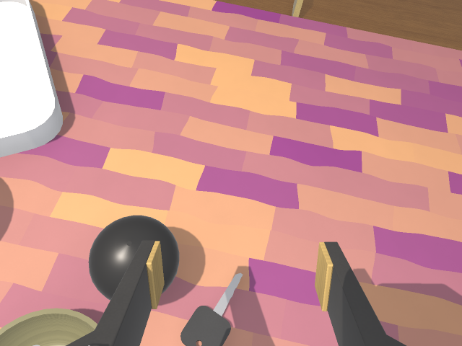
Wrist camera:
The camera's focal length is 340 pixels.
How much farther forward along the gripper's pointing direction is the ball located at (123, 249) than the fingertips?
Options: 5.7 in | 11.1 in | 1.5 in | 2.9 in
1.5 in
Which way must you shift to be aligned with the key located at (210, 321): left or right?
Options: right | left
left
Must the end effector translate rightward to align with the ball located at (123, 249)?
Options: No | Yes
No
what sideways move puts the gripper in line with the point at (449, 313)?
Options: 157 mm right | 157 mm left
157 mm right
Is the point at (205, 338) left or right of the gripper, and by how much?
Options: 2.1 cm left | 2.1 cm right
2.1 cm left
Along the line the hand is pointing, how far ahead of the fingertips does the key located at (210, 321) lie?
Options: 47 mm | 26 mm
47 mm
